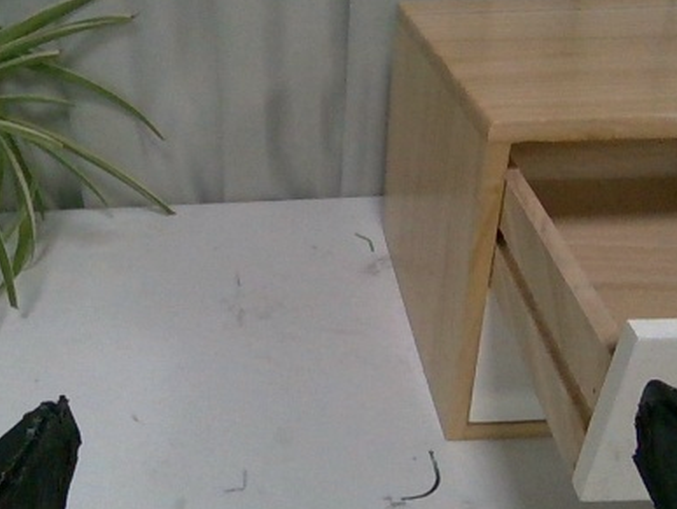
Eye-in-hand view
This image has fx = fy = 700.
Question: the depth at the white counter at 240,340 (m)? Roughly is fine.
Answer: The white counter at 240,340 sits about 0.52 meters away.

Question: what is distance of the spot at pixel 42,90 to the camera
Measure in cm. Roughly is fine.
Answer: Roughly 59 centimeters from the viewpoint.

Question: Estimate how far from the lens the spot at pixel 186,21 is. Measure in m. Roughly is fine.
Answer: Maybe 0.59 meters.

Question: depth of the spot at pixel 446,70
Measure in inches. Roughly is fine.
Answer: Somewhere near 16 inches.

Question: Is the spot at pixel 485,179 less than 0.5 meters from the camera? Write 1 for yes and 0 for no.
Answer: 1

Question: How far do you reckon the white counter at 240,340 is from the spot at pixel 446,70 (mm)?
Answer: 244 millimeters or so.

